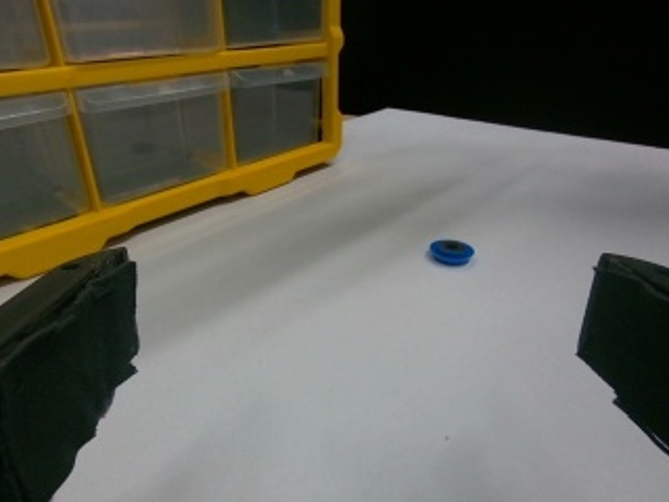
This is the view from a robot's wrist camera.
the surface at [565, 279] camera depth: 28.9 centimetres
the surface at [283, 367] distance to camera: 21.5 centimetres
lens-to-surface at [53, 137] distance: 27.5 centimetres
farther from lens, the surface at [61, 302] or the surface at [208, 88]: The surface at [208, 88]
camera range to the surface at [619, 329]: 8.5 centimetres
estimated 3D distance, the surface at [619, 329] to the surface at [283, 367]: 15.6 centimetres
